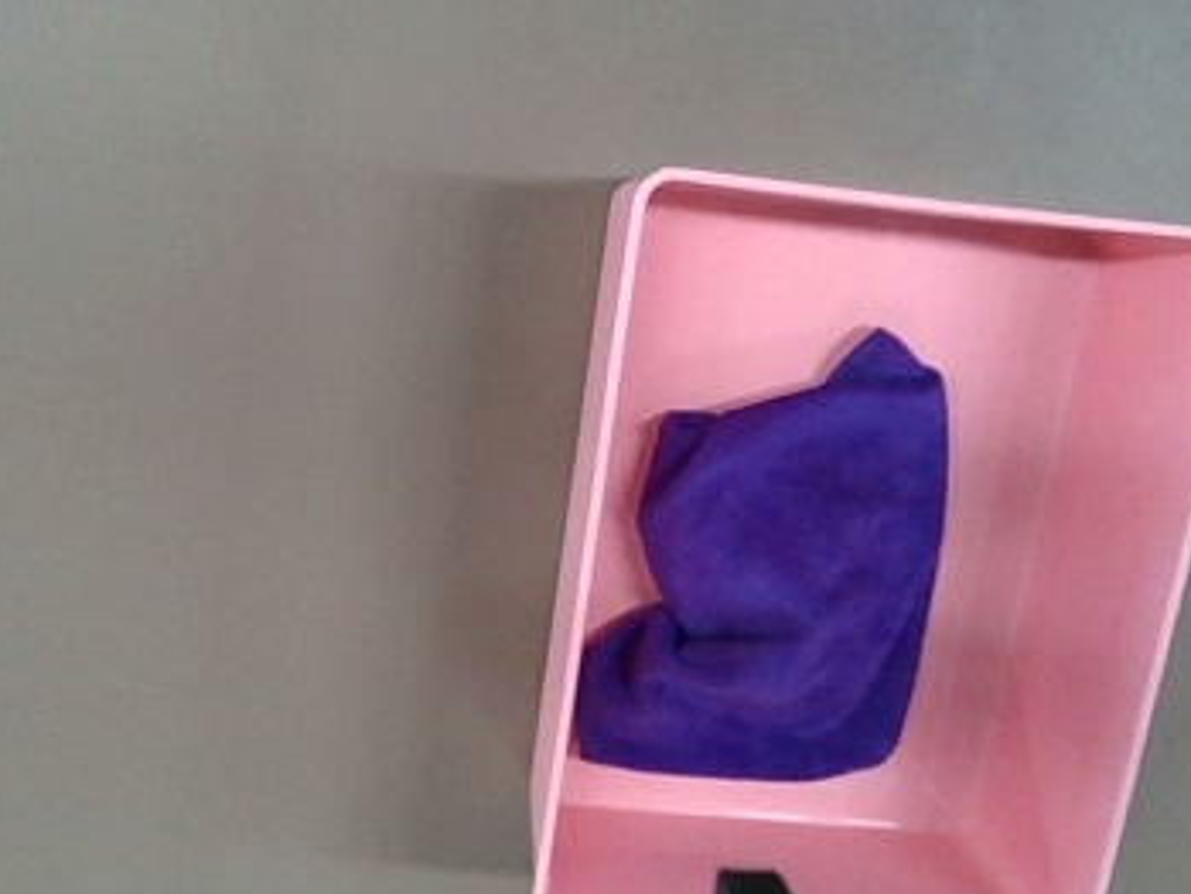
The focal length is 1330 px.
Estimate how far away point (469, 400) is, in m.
0.595
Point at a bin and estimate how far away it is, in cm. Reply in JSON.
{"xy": [1168, 581], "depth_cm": 52.3}
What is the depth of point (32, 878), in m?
0.644
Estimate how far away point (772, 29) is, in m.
0.561
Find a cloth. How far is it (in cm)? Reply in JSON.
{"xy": [772, 581], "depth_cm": 58.6}
